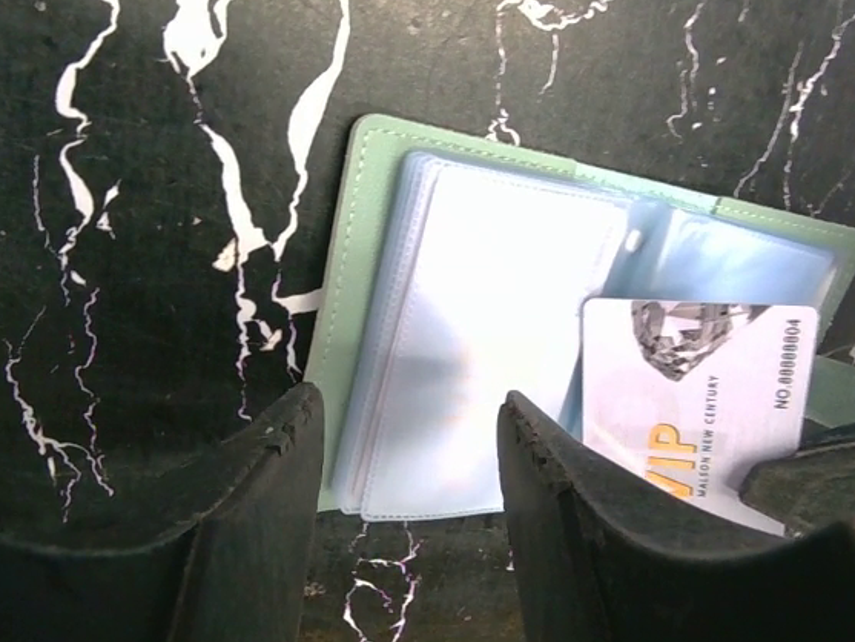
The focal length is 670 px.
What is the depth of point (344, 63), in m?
0.144
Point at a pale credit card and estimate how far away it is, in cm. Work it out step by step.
Position in the image: (694, 364)
Edges: (584, 412), (802, 420)
Size in the image = √((802 - 584)² + (420 - 412)²) = 218 px
Real size ≈ 5.3 cm
Distance = focal length × real size / size in the image = 670 × 5.3 / 218 = 16.3 cm
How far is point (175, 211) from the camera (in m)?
0.145
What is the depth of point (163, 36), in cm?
13.2
